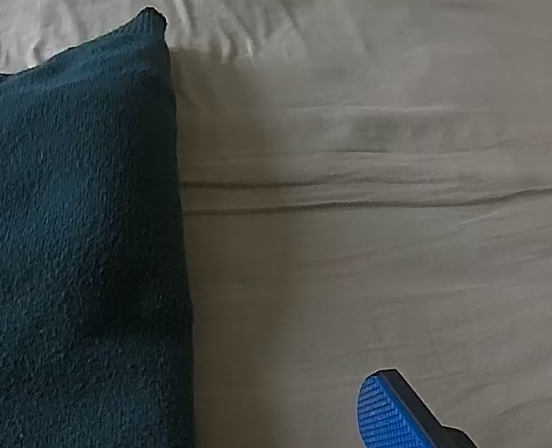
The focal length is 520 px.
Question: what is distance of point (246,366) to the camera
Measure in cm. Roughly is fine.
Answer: about 28 cm

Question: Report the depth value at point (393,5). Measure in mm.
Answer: about 576 mm

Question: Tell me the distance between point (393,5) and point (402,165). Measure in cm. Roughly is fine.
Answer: about 28 cm

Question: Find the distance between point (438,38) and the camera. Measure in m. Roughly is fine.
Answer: about 0.55 m

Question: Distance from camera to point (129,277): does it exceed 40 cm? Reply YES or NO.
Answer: NO

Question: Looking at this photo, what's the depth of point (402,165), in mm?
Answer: about 403 mm

